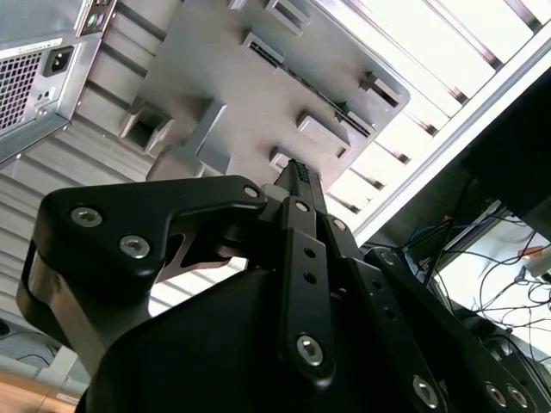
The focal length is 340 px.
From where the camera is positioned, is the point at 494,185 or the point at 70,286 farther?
the point at 494,185

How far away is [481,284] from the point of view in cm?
141.8

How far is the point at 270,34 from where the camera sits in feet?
0.983

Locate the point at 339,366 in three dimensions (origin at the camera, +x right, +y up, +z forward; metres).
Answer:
(0.014, -0.034, 0.072)

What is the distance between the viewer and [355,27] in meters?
0.300

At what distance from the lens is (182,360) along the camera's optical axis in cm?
6.0

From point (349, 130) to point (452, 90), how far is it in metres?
0.106

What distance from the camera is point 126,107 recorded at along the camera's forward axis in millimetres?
344

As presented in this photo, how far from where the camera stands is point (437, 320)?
0.095 m

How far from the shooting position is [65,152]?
1.214 ft

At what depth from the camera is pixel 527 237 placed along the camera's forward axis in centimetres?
127.6

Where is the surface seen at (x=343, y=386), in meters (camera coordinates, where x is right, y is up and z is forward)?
(0.014, -0.037, 0.068)

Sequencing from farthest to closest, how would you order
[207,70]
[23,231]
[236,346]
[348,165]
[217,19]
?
[23,231] → [348,165] → [207,70] → [217,19] → [236,346]

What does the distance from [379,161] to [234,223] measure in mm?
292

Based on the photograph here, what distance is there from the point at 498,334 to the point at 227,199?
2.044 m

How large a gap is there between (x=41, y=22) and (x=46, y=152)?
20.2 cm

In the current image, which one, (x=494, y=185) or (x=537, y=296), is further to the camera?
(x=537, y=296)

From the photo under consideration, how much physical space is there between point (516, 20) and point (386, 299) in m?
0.333

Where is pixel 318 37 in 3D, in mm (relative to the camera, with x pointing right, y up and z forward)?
(39, 147, 301)

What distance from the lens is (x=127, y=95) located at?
1.109ft

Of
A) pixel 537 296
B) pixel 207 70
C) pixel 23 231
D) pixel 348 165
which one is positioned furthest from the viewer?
pixel 537 296

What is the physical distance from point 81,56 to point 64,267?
0.302 m

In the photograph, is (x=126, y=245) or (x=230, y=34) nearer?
(x=126, y=245)
